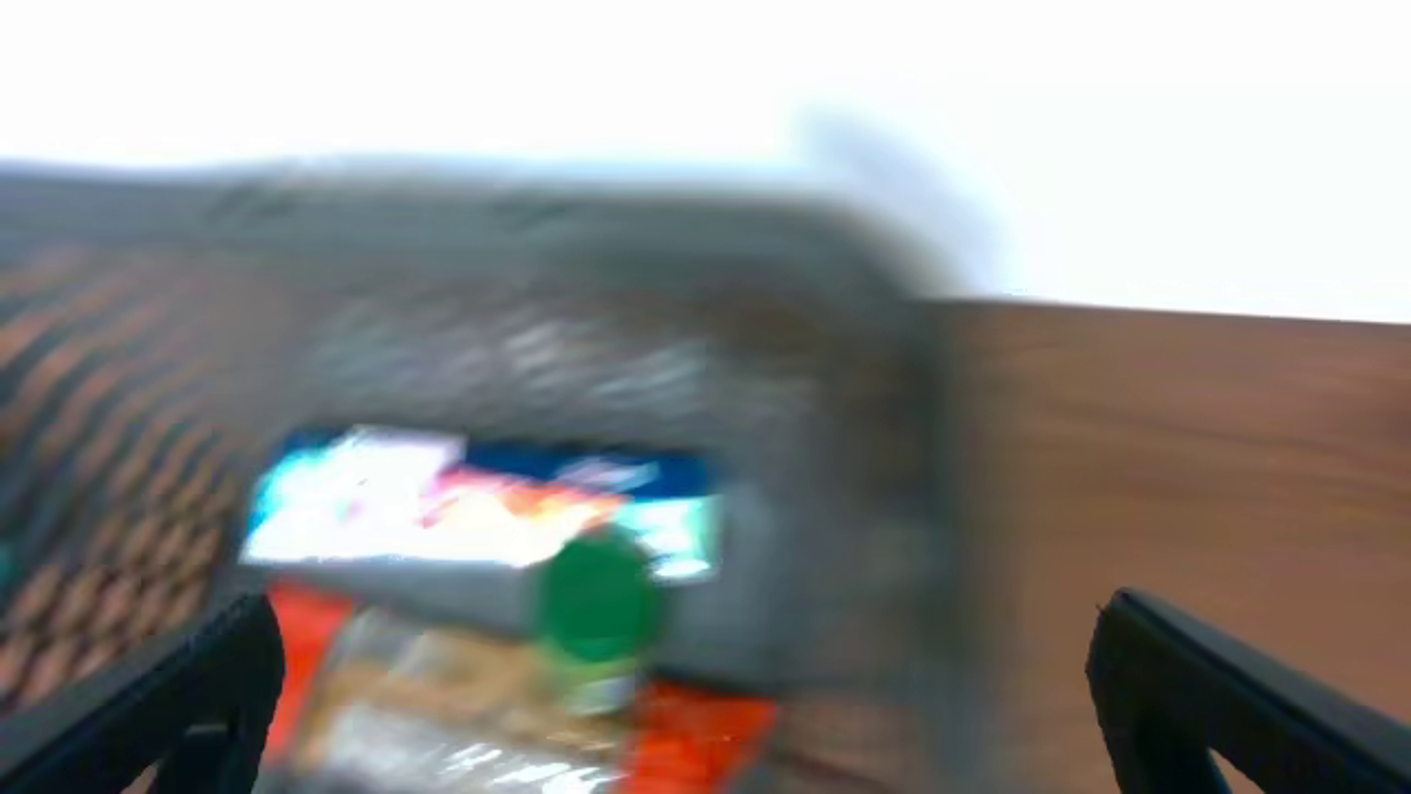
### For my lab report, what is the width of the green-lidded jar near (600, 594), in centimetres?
Somewhere near 6.0 cm.

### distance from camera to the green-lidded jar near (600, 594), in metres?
I'd estimate 0.377 m.

